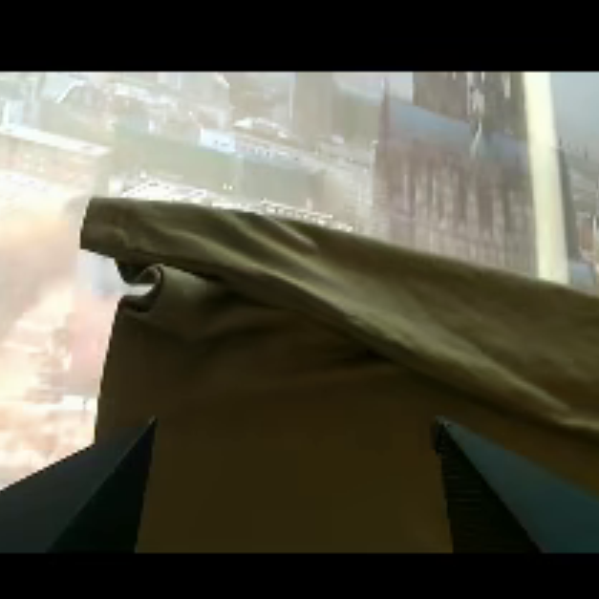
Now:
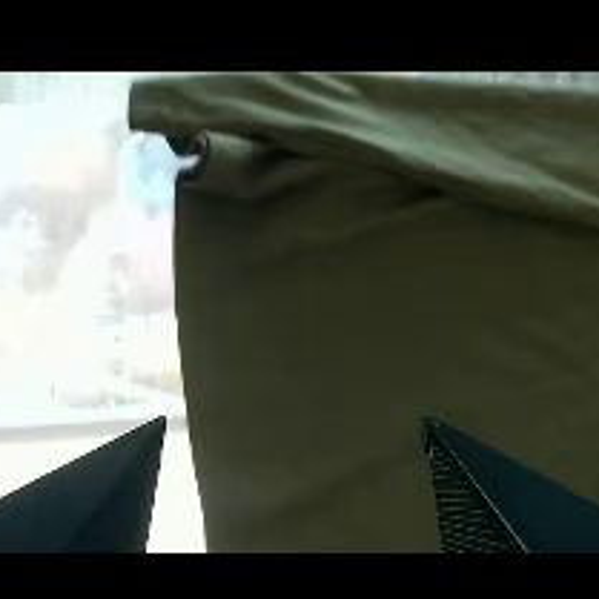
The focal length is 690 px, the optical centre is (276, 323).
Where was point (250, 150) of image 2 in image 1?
[204, 289]
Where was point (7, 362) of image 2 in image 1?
out of view
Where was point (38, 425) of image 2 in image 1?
out of view
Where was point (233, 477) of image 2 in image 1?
out of view
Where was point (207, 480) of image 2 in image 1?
out of view
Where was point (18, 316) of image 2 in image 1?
out of view
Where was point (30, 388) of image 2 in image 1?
out of view
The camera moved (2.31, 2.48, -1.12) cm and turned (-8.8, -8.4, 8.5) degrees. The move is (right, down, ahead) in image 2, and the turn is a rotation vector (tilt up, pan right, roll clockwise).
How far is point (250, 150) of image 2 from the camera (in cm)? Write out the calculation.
In image 1: (204, 289)
Lens distortion: small
Corrected for the turn = (204, 289) rotated by (8.8, 8.4, -8.5) degrees = (293, 185)
Disparity in x = 293 - 250 = 43 px
Pixels from centre = 293 - 276 = 17 px
Depth = (focal length × move right - pixels from centre × move ahead) / disparity = (690 × 2.31 - 17 × (-1.12)) / 43 = (1593.9 - (-19.04)) / 43 = 1612.94 / 43 = 37.5 cm
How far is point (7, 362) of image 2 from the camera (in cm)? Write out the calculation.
In image 1: out of view, so can't triangulate
Estimated depth ≈ 36.5 cm
